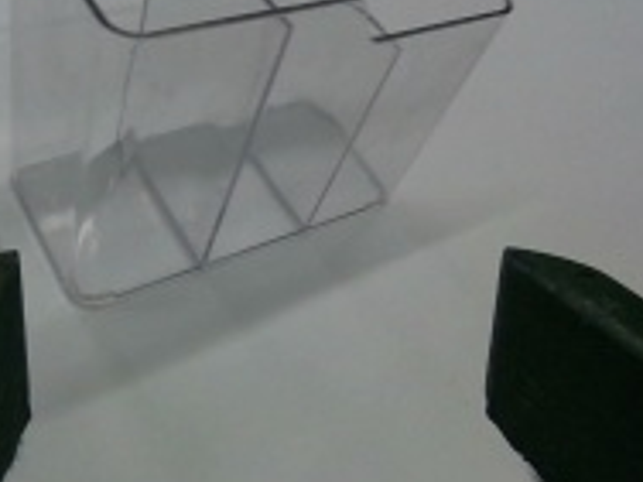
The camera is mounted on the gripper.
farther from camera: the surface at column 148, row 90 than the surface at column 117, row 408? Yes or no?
no
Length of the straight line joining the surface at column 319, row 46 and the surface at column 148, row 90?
~44 millimetres
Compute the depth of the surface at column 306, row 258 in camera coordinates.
~254 millimetres
